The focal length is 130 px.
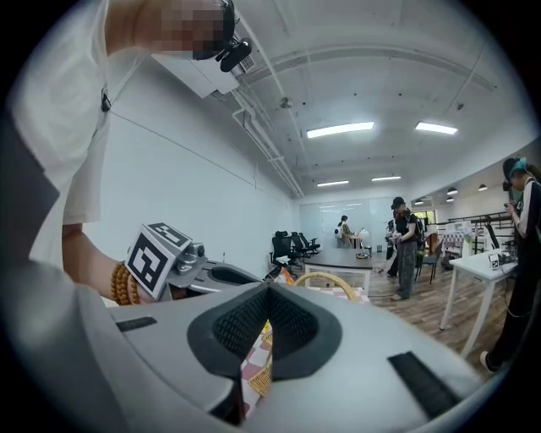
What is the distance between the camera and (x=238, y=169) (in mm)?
2137

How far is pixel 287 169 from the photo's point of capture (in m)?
3.054

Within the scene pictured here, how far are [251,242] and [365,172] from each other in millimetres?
5307

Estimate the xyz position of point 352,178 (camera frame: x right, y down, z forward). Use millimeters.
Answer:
(3491, -1523, 4700)

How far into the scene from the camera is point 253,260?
7.720 feet

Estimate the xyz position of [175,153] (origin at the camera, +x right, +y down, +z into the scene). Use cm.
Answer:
(-99.7, -65.6, 109.8)

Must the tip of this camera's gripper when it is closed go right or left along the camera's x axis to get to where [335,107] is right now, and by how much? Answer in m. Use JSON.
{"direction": "right", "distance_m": 1.353}

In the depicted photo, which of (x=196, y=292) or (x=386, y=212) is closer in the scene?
(x=196, y=292)

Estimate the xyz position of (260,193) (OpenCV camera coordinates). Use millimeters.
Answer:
(-188, -492, 2837)

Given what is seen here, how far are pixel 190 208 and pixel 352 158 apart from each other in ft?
16.797

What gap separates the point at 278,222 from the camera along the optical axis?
3724 millimetres

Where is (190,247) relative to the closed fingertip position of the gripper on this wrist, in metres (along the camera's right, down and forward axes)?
(-0.106, -0.006, 0.057)

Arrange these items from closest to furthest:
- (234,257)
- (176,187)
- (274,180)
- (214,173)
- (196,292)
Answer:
(196,292) → (176,187) → (214,173) → (234,257) → (274,180)

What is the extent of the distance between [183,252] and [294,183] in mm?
4029

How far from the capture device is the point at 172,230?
16.7cm

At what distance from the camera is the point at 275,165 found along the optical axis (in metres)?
2.851

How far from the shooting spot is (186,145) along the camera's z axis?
1.215m

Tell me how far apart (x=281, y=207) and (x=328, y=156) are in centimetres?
243.2

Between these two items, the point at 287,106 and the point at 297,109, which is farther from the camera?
the point at 297,109

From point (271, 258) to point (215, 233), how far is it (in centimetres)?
174.1

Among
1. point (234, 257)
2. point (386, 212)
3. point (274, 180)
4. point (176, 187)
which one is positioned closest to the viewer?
point (176, 187)

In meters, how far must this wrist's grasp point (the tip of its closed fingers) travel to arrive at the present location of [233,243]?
1.915

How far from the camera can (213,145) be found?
1.599 m

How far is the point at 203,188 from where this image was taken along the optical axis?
144.9 cm

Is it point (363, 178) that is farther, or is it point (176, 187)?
point (363, 178)

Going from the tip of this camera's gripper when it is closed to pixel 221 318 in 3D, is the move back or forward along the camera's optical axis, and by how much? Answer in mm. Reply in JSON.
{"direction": "back", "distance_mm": 48}

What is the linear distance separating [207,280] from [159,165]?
1383mm
